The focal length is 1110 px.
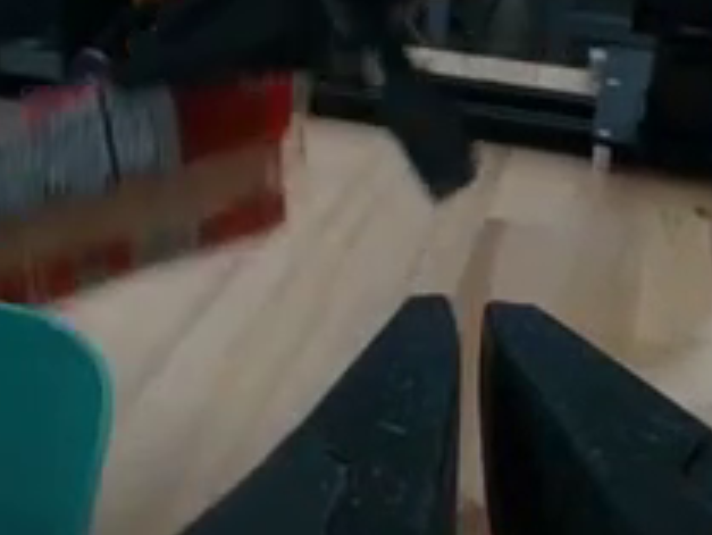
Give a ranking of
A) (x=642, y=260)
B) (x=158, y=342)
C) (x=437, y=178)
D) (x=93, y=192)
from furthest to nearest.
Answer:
(x=642, y=260), (x=158, y=342), (x=93, y=192), (x=437, y=178)

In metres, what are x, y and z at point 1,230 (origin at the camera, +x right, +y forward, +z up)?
(-0.123, 0.388, 0.014)

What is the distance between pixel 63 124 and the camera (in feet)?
1.255

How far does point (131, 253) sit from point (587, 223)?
32.6 cm

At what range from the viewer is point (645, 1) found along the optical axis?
27.41 inches

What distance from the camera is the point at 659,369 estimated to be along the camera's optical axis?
20.71 inches

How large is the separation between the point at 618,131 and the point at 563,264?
0.162 m

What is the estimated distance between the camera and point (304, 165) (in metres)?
0.704

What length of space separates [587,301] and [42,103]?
12.23 inches

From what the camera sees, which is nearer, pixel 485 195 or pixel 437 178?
pixel 437 178

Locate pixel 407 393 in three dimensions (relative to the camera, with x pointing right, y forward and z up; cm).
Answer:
(0.4, 8.2, -0.9)

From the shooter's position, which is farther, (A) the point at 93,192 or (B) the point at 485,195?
(B) the point at 485,195

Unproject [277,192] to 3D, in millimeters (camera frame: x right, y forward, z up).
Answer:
(-30, 432, 30)

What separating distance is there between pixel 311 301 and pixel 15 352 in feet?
0.790

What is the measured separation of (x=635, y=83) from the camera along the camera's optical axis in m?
0.780

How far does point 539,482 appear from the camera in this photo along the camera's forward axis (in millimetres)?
84

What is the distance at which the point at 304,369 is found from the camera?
0.506m

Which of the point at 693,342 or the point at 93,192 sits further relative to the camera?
the point at 693,342

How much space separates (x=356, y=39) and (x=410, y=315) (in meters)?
0.270

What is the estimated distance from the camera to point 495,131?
762 mm

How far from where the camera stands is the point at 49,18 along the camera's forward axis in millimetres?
2962

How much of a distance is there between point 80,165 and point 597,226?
355 mm

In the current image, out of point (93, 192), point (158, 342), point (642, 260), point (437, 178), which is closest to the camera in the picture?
point (437, 178)
